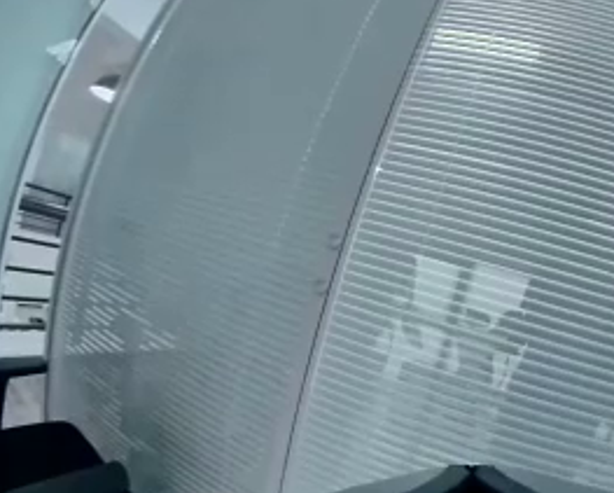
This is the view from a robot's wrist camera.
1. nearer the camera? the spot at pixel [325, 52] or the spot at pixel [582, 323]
The spot at pixel [582, 323]
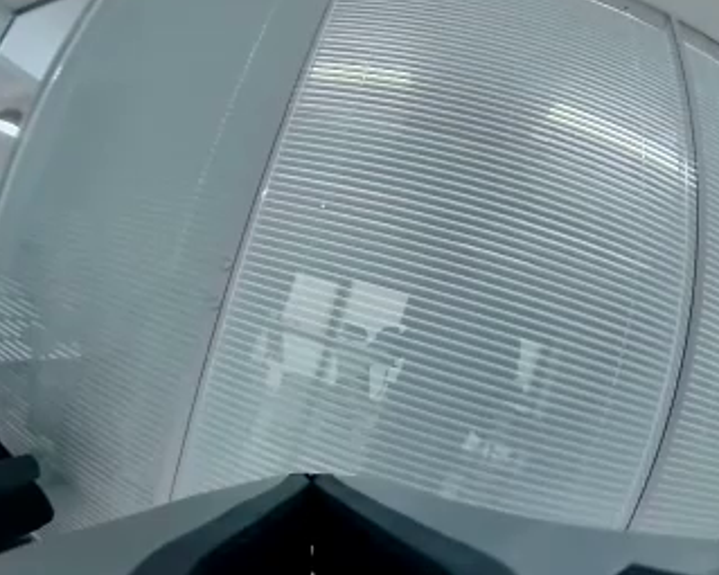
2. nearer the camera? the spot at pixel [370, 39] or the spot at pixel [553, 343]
The spot at pixel [553, 343]
